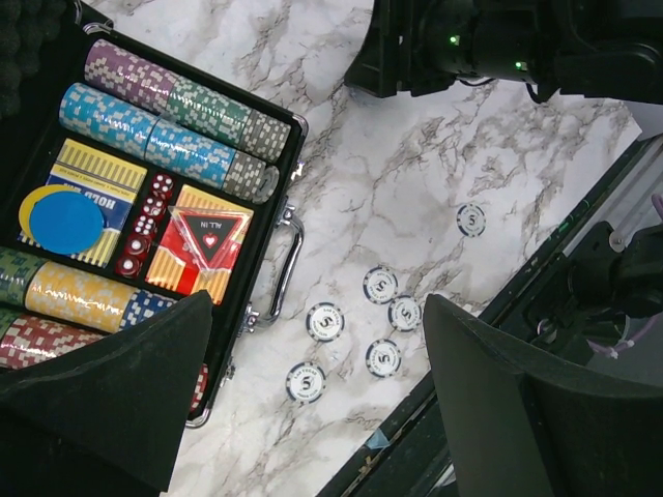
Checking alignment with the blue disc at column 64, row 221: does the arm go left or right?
left
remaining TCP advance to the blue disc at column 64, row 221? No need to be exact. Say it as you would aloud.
fourteen centimetres
